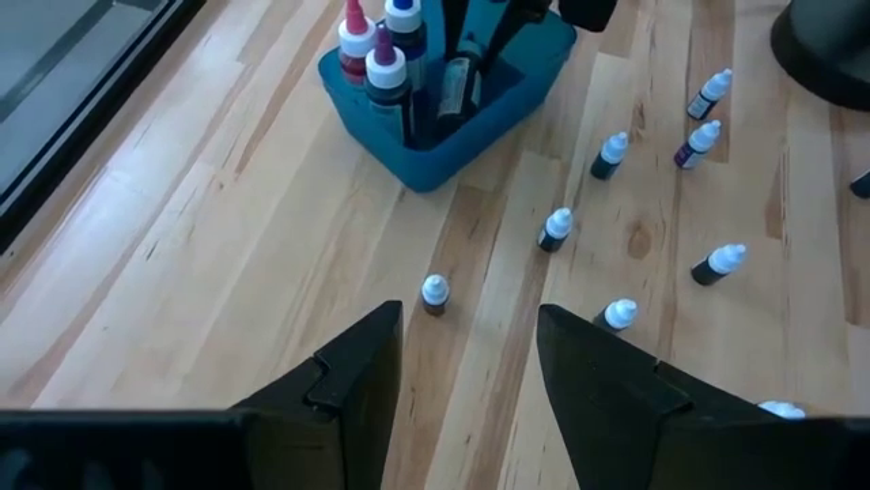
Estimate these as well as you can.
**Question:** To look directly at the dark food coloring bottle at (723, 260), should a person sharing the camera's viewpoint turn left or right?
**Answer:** Right

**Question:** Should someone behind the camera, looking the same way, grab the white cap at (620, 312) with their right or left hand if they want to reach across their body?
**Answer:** Left

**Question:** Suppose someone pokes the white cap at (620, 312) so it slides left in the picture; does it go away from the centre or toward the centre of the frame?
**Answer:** Toward the centre

